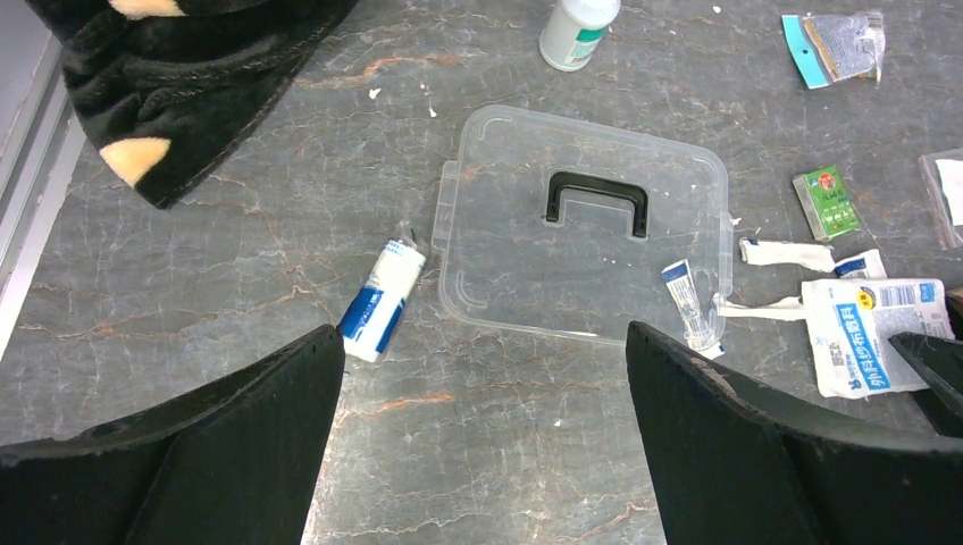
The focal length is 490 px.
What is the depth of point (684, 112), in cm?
42.5
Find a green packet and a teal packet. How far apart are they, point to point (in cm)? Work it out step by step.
Green packet: pixel (820, 187), depth ≈ 41.2 cm
Teal packet: pixel (837, 42), depth ≈ 44.9 cm
Difference in the image plane ≈ 14.7 cm
Depth difference = 44.9 - 41.2 = 3.7 cm
Straight-line distance = sqrt(difference in the image plane^2 + depth difference^2) = sqrt(14.7^2 + 3.7^2) = 15.2 cm
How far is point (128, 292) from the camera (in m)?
0.330
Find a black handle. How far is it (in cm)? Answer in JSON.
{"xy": [567, 181], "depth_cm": 37.0}
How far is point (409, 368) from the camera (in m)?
0.351
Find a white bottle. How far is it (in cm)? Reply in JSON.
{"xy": [560, 39], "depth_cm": 38.1}
